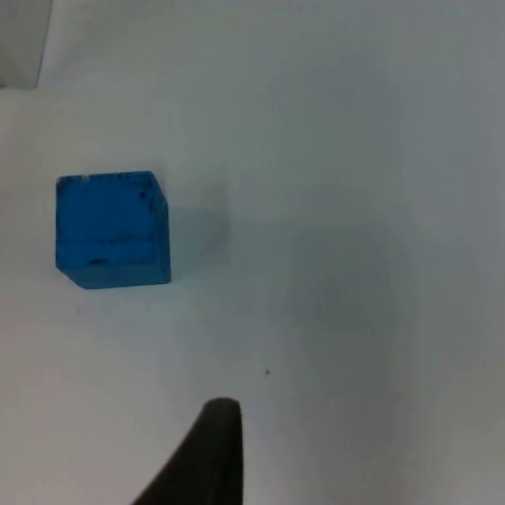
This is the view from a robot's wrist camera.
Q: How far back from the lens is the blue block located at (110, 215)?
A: 33 cm
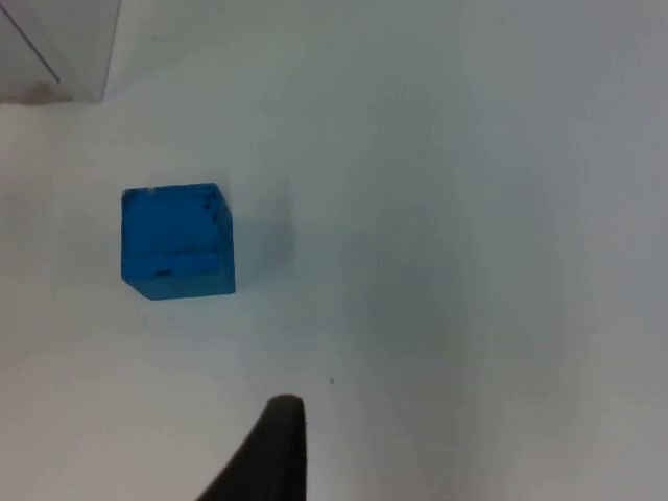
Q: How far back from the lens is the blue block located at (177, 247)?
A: 33 cm
